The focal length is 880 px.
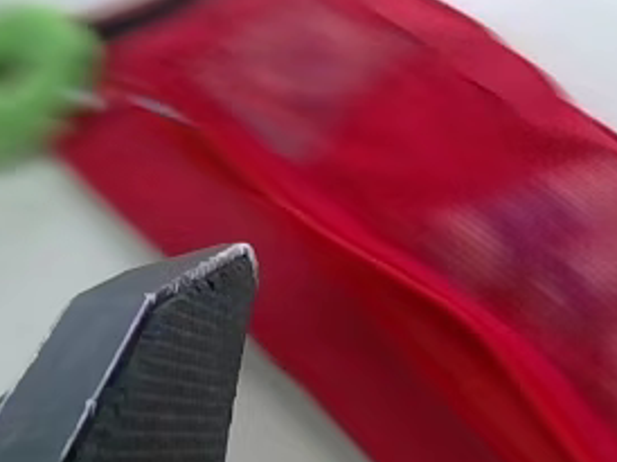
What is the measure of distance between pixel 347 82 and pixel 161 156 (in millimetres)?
84

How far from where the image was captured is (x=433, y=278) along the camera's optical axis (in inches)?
12.24

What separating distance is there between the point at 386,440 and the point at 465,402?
0.03 metres

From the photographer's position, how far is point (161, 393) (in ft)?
0.25

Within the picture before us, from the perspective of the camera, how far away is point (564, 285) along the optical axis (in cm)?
31.3

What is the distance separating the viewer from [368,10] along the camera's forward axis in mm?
409

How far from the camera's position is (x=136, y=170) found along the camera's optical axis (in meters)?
0.35

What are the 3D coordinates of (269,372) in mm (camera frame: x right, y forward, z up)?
(-13, 305, -48)

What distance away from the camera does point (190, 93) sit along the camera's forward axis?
1.230 feet

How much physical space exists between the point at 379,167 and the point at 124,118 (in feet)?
0.34

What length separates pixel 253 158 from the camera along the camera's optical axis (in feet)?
1.14

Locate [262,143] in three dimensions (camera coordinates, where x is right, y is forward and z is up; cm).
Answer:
(-1.7, 35.5, 3.5)

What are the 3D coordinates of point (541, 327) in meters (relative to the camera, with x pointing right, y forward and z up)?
(0.082, 0.302, -0.034)

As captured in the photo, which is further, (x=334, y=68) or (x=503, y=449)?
(x=334, y=68)

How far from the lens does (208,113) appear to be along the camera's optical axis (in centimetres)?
36.7

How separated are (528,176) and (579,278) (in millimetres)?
51

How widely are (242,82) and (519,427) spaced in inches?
7.35

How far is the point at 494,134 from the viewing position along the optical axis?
361mm
